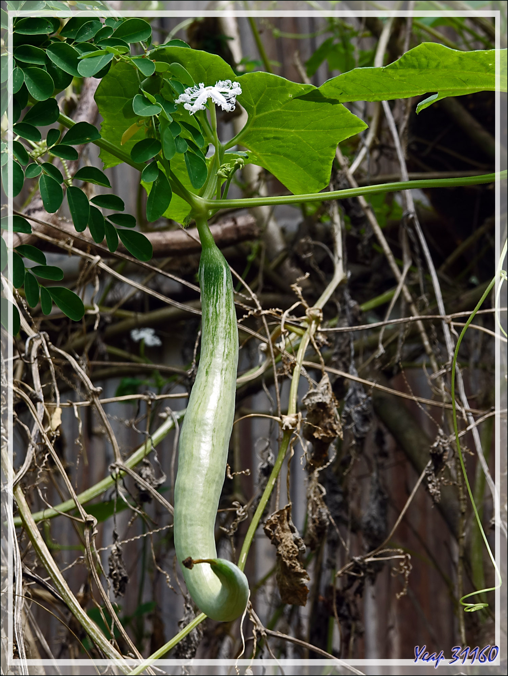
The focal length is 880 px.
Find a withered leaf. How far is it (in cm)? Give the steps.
Pixel: (288, 557)
Endpoints: (279, 509), (296, 604)
Span in the image = sqrt((296 - 279)^2 + (604 - 509)^2) = 97 px
True span: about 8.3 cm
Depth = focal length * true span / span in the image = 880 * 8.3 / 97 = 75.3 cm
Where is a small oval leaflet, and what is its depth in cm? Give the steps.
Pixel: (79, 207)
Endpoints: (74, 186), (83, 230)
Span in the image = sqrt((83 - 74)^2 + (230 - 186)^2) = 45 px
True span: about 3.3 cm
Depth = focal length * true span / span in the image = 880 * 3.3 / 45 = 64.5 cm
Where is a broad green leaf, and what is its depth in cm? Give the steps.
Pixel: (293, 130)
Endpoints: (242, 76), (330, 172)
Span in the image = sqrt((330 - 242)^2 + (172 - 76)^2) = 130 px
True span: about 9.8 cm
Depth = focal length * true span / span in the image = 880 * 9.8 / 130 = 66.3 cm
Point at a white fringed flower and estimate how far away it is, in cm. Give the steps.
Pixel: (213, 92)
Endpoints: (175, 101), (241, 91)
Span in the image = sqrt((241 - 175)^2 + (101 - 91)^2) = 67 px
True span: about 4.4 cm
Depth = focal length * true span / span in the image = 880 * 4.4 / 67 = 57.8 cm
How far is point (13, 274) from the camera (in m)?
0.731
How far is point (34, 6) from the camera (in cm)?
66.0
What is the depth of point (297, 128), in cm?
66.3
